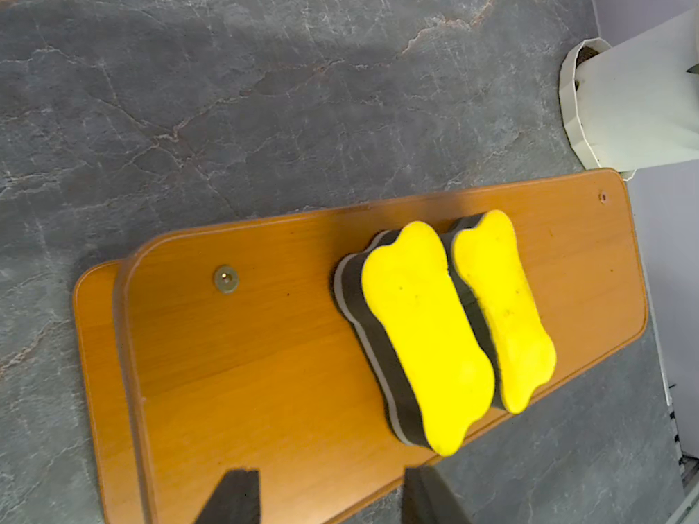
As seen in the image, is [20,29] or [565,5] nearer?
[20,29]

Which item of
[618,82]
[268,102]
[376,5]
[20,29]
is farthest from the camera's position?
[618,82]

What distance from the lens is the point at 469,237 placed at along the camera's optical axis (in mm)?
175

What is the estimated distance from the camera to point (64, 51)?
0.239 metres

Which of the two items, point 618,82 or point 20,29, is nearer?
point 20,29

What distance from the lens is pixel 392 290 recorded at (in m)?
0.151

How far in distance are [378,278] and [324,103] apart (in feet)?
0.739

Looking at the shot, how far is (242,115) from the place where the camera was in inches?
11.78

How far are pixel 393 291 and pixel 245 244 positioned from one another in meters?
0.049

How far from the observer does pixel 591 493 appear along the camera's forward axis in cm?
50.6

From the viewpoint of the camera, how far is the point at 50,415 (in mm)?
228

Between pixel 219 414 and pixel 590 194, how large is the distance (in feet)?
0.754

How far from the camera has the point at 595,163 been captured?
21.38 inches

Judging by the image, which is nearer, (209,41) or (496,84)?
(209,41)

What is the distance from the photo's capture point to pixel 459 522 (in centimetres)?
8.0

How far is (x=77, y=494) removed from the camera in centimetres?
23.3

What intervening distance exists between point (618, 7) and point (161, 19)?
640mm

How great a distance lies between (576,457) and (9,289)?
507 millimetres

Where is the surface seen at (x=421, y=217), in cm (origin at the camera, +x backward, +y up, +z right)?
(-18.7, 1.7, 2.8)

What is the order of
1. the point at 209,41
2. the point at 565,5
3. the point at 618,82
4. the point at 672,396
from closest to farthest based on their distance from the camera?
the point at 209,41
the point at 618,82
the point at 565,5
the point at 672,396

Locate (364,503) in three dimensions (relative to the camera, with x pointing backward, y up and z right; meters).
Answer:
(-0.163, -0.075, 0.004)

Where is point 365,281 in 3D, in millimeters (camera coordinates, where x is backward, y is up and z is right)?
(-145, -5, 4)

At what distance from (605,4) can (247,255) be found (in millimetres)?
723
